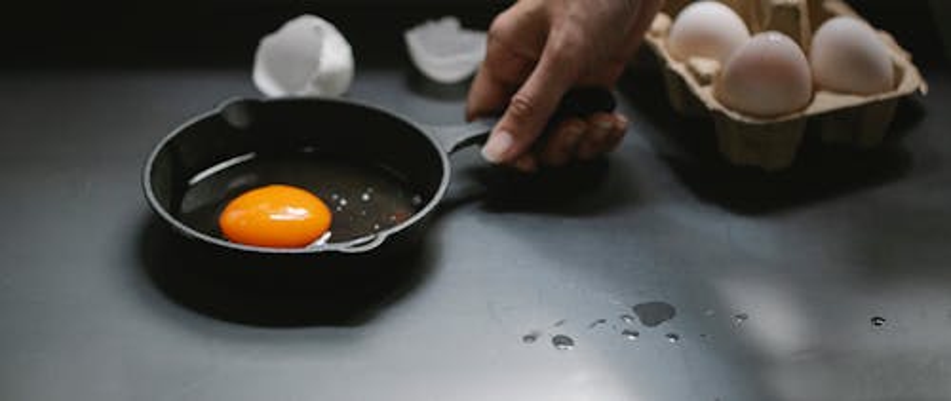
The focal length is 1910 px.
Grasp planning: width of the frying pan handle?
roughly 2.2 centimeters
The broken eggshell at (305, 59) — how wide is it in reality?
Best guess: 4.6 centimeters.
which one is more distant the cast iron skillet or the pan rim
The cast iron skillet.
